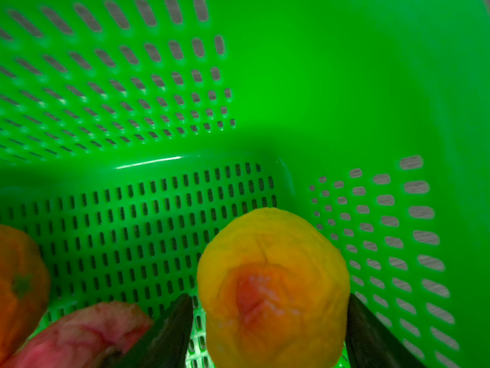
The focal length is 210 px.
Prompt: If the gripper moved sideways into the bumpy red ball, which side of the gripper, left or right, would lead into the contact, as the camera sees it?
Response: left

Prompt: Seen from the camera, does reaching the yellow-orange fruit located at (274, 280) from its right put the hand between the bumpy red ball and the yellow-orange fruit located at (274, 280)?
Response: no

Prompt: Turn this picture through a half turn: is the green perforated basket located at (464, 95) then on the left or right of it?
Response: left

Prompt: Turning the picture 90 degrees clockwise into portrait, which half would hold the green perforated basket located at (464, 95), the bottom or top?
Response: bottom

